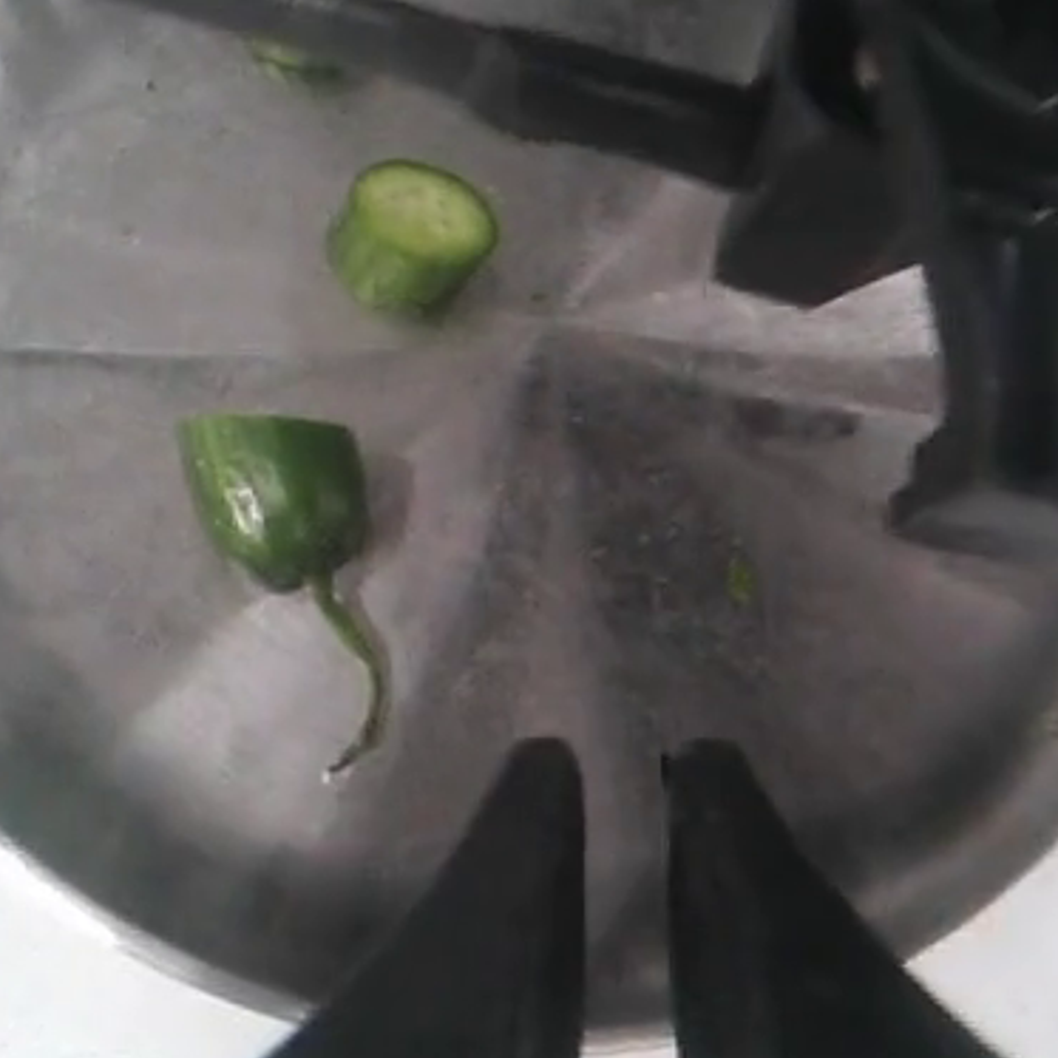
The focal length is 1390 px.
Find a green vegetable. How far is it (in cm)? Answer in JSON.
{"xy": [409, 236], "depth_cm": 25.3}
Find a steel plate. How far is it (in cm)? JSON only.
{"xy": [52, 251], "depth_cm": 25.6}
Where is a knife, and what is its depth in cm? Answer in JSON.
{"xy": [631, 109], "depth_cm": 17.5}
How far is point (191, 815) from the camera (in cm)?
21.8
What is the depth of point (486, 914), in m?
0.089
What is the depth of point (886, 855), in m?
0.230
